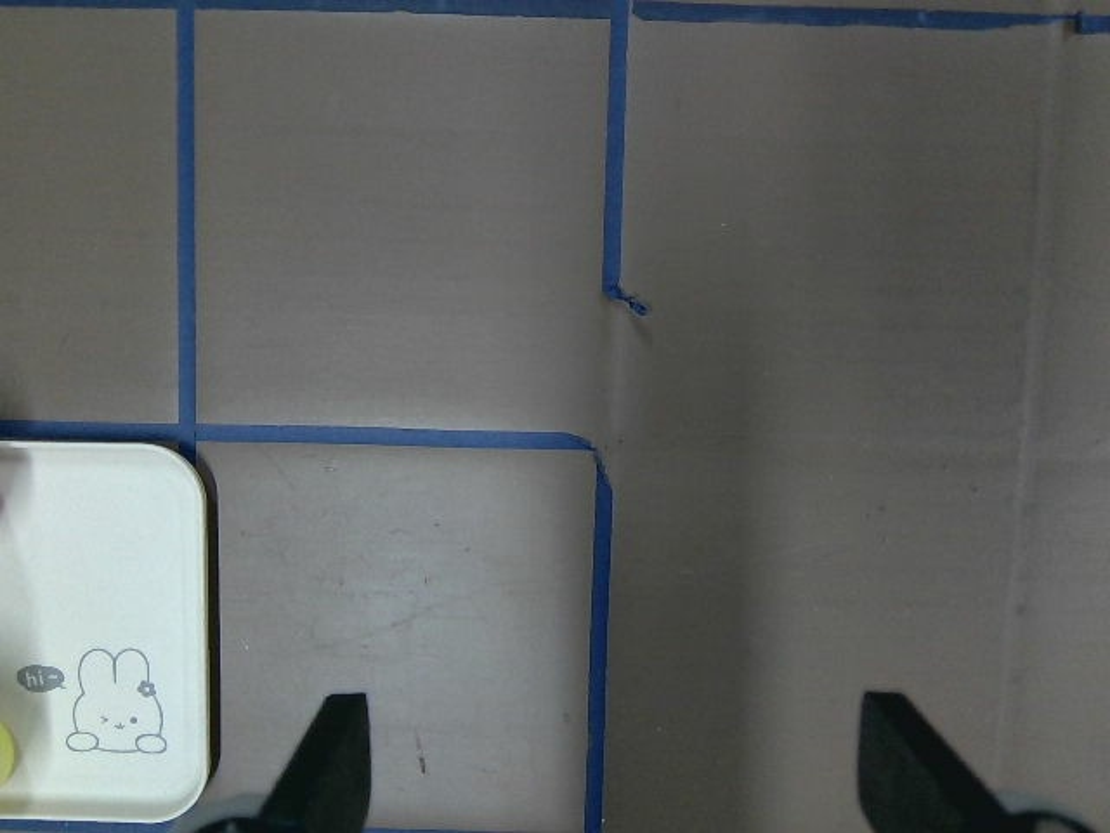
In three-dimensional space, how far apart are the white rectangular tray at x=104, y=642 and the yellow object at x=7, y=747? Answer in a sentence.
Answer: The direct distance between the white rectangular tray at x=104, y=642 and the yellow object at x=7, y=747 works out to 0.084 m.
